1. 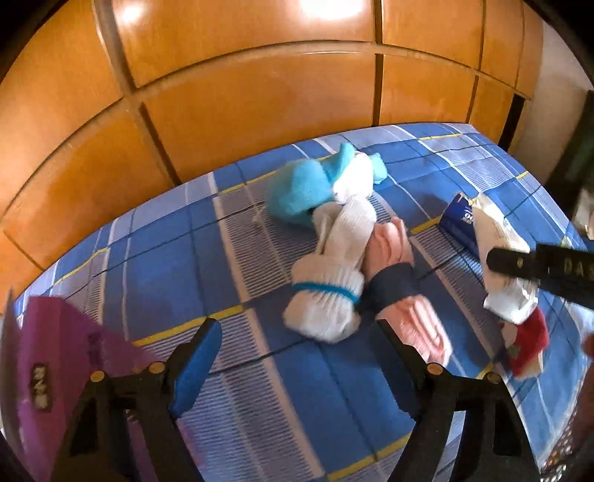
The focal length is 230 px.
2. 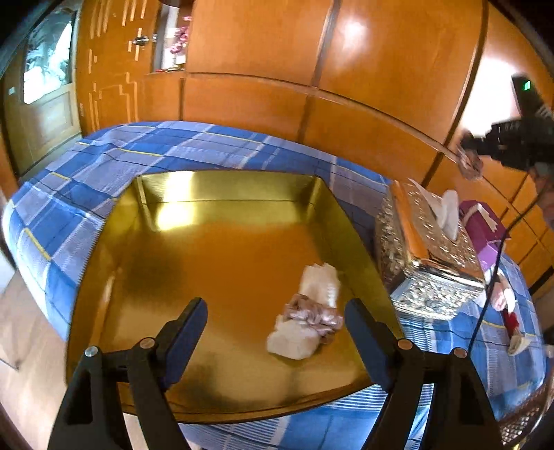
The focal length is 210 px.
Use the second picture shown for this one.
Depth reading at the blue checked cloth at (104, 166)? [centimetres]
32.8 cm
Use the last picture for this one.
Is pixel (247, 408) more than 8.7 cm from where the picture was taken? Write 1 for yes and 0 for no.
1
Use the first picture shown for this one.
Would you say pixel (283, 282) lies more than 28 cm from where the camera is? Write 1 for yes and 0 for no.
0
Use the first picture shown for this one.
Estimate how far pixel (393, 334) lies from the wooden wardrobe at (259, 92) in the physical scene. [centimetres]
33.3 cm
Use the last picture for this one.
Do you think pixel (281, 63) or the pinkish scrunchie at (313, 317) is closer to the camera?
the pinkish scrunchie at (313, 317)
